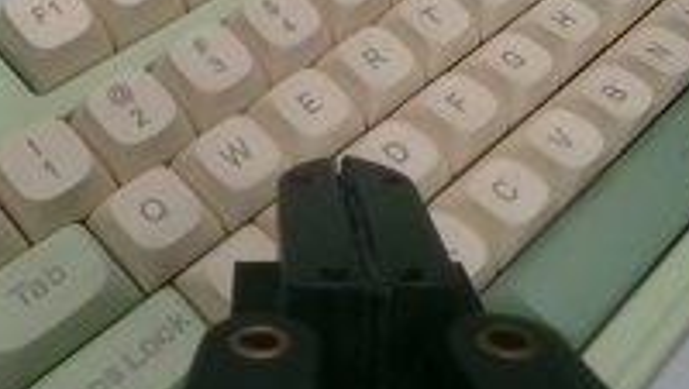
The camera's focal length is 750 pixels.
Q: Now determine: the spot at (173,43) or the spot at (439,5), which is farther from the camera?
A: The spot at (439,5)
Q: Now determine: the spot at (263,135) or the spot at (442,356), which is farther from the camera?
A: The spot at (263,135)
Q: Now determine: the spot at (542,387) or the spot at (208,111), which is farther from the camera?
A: The spot at (208,111)
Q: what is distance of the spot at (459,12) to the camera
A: 0.167 m
